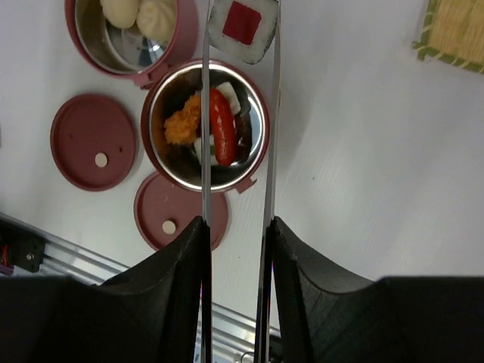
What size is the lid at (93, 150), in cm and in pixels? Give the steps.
Actual span ≈ 14.2 cm
Opposite edges: (93, 94), (93, 190)
Span in the image = 190 - 94 = 96 px
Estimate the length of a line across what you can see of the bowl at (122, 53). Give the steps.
Actual span ≈ 14.5 cm
Opposite edges: (74, 43), (195, 43)
Span in the image = 195 - 74 = 121 px
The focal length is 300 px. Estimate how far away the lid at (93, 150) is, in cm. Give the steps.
Depth = focal length × actual span / span in the image = 300 × 14.2 / 96 = 44.4 cm
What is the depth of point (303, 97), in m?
0.377
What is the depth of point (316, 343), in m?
0.063
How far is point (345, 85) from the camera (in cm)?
36.4
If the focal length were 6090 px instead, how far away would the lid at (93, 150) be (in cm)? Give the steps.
Depth = focal length × actual span / span in the image = 6090 × 14.2 / 96 = 900.8 cm
